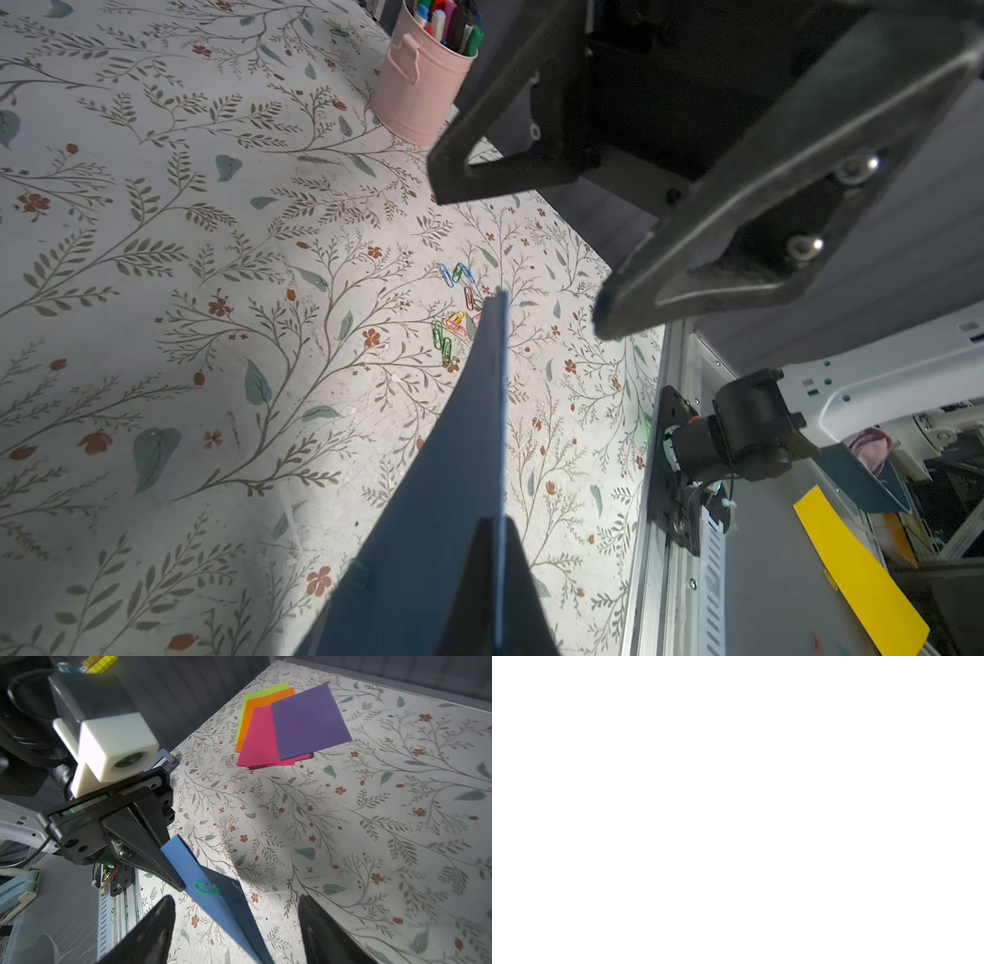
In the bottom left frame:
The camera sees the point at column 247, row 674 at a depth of 65.6 cm.
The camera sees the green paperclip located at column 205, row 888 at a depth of 12.1 cm.
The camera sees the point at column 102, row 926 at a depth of 40.0 cm.
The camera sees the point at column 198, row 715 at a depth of 66.6 cm.
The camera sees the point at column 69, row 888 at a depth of 51.6 cm.
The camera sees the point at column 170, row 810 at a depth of 20.9 cm.
